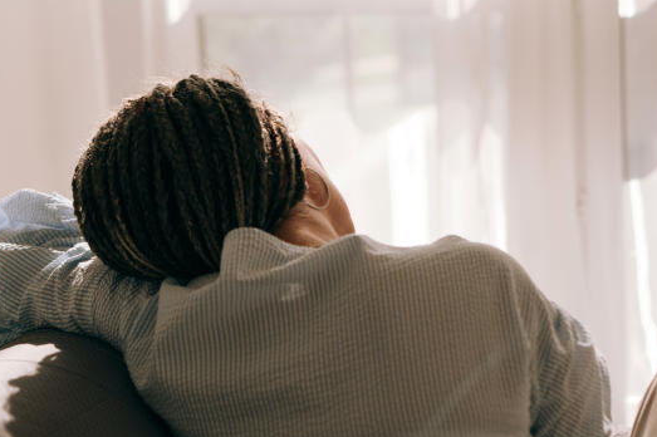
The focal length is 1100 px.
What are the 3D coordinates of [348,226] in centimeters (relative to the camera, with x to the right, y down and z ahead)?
(2, 1, 116)

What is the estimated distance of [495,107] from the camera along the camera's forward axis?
2.14 metres

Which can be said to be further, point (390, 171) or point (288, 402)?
point (390, 171)

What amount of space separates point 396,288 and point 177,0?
144cm

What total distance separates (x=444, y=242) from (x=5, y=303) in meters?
0.47

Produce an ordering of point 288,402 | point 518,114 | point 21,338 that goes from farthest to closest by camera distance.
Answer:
1. point 518,114
2. point 21,338
3. point 288,402

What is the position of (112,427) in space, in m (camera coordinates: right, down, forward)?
(-0.18, 0.17, 0.92)

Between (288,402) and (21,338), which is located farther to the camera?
(21,338)

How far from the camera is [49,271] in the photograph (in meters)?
1.13

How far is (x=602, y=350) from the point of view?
211 cm

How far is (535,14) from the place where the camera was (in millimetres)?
2077

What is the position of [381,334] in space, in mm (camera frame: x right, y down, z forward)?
(44, 96, 906)

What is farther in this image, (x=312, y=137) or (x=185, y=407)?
(x=312, y=137)

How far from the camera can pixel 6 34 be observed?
2.10 meters

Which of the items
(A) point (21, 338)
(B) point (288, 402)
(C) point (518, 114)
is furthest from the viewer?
(C) point (518, 114)

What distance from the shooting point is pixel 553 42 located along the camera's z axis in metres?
2.07

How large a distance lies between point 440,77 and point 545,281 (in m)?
0.45

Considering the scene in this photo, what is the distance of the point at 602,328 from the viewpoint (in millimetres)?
2123

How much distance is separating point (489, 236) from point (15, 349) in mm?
1265

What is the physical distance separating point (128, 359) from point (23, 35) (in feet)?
4.25

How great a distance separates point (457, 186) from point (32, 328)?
1.17 meters

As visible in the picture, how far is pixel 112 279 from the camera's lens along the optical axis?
1076mm

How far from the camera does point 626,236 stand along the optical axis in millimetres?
2103
